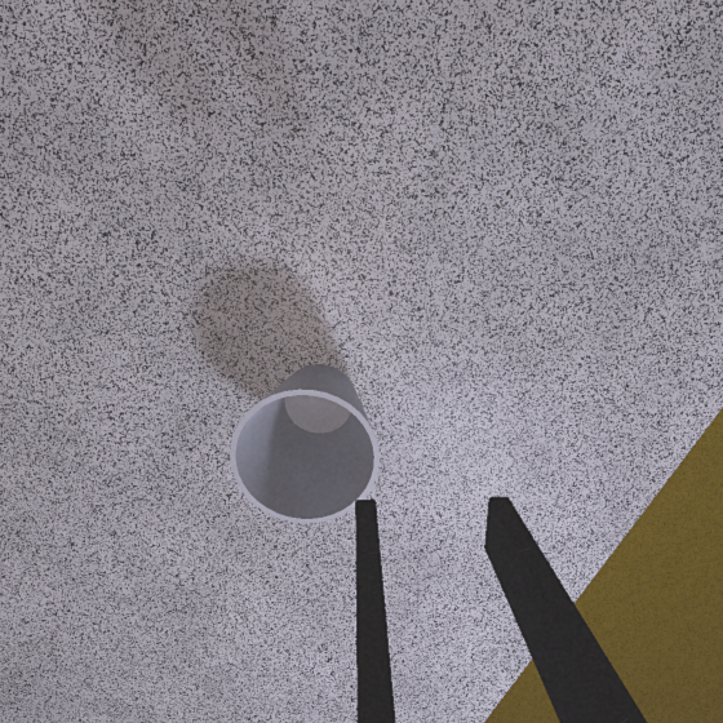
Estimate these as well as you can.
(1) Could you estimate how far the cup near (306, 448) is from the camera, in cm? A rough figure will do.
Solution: 28 cm.
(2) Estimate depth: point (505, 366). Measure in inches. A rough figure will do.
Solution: 11 in.
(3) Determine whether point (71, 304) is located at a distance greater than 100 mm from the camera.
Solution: Yes.
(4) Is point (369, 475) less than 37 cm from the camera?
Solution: Yes.
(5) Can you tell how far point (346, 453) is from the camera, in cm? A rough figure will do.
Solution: 26 cm.
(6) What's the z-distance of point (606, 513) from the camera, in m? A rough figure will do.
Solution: 0.33 m.
